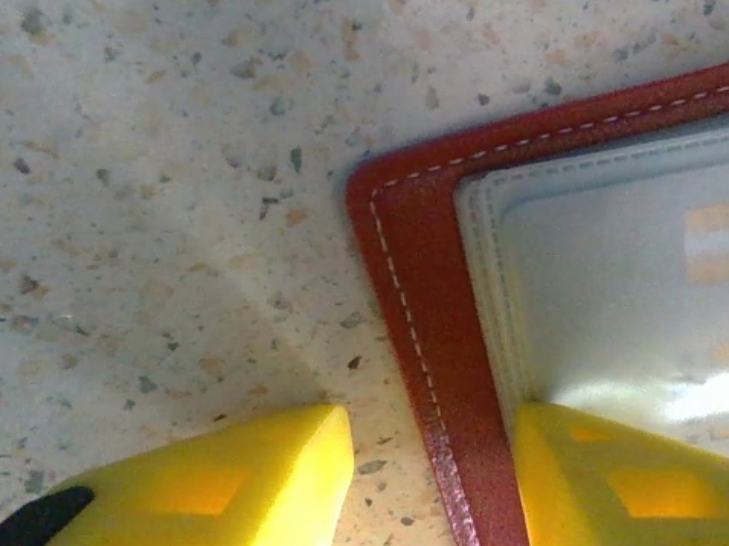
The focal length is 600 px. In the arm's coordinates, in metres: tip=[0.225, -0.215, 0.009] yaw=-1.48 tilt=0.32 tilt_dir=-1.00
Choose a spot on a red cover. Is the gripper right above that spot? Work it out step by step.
Red cover: pixel (401, 192)
Going straight down, the gripper lands at: (428, 429)
Offset right in the picture ≈ -0.003 m
Offset up in the picture ≈ 0.039 m
Picture right, in the arm's axes = (cos(yaw), sin(yaw)) = (cos(-1.48), sin(-1.48)) = (0.091, -0.996)
Picture up, in the arm's axes = (-sin(yaw), cos(yaw)) = (0.996, 0.091)
Move = offset right × picture right + offset up × picture up = -0.003 × (0.091, -0.996) + 0.039 × (0.996, 0.091) = (0.039, 0.007) m
Target = tip + move = (0.225, -0.215) + (0.039, 0.007) = (0.264, -0.208) m
Length of the move = √(0.039² + 0.007²) = 0.040 m
Lined up (within 0.02 m)? 0.040 ≥ 0.02, so no
